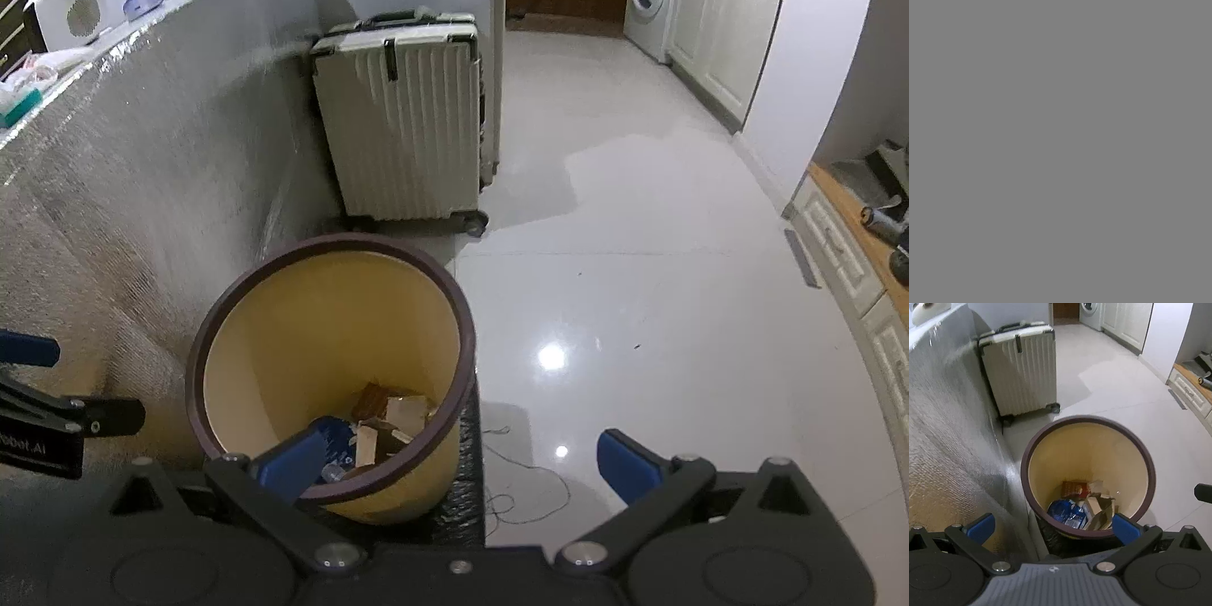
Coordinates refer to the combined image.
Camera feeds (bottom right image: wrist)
Input: Estimate how far from the lens the red packet at pixel x=1074, y=488 is. Measure in millimeters.
Output: about 531 millimetres
Input: The blue wrapper at pixel x=1066, y=513 and the red packet at pixel x=1074, y=488: distance, in millimeters?
Output: about 93 millimetres
Input: Which is further into the scene, the blue wrapper at pixel x=1066, y=513 or the cream ribbed suitcase at pixel x=1021, y=371?
Output: the cream ribbed suitcase
Input: Please report the distance between the lens and pixel x=1041, y=523. Measure in millimeters.
Output: about 508 millimetres
Input: Depth reading at pixel x=1001, y=531, in millimeters?
Output: about 283 millimetres
Input: Which object has the greater depth, pixel x=1200, y=424 or pixel x=912, y=530?
Output: pixel x=1200, y=424
Input: Which is the more distant of pixel x=1149, y=419 and pixel x=1134, y=363?
Output: pixel x=1134, y=363
Input: Give the 3D distance separating pixel x=1041, y=523 and the cream ribbed suitcase at pixel x=1021, y=371. Measure in millimeters.
Output: about 681 millimetres
